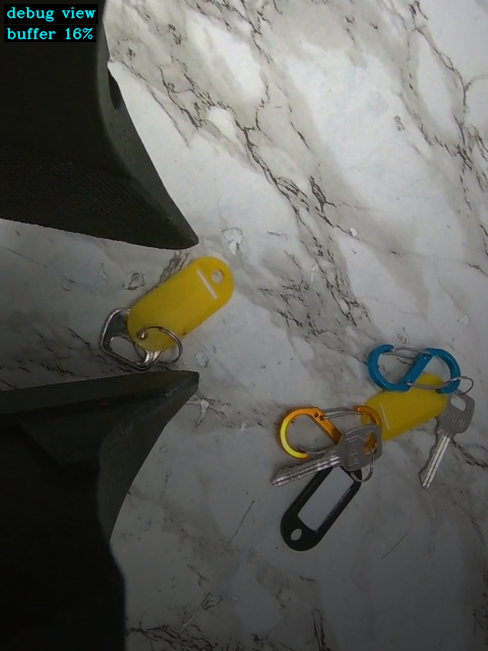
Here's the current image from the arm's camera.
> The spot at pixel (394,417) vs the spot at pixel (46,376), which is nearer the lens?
Comparing the spot at pixel (394,417) and the spot at pixel (46,376), the smaller distance from the camera belongs to the spot at pixel (46,376).
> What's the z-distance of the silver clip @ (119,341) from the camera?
The silver clip @ (119,341) is at a depth of 15.6 cm.
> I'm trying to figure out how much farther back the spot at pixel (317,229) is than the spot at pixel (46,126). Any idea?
The front-to-back separation from the spot at pixel (46,126) back to the spot at pixel (317,229) is 12.6 cm.
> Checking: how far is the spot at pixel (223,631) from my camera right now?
The picture puts the spot at pixel (223,631) at a depth of 16.8 cm.
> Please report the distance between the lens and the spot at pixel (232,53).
From the lens, the spot at pixel (232,53) is about 17.1 cm away.
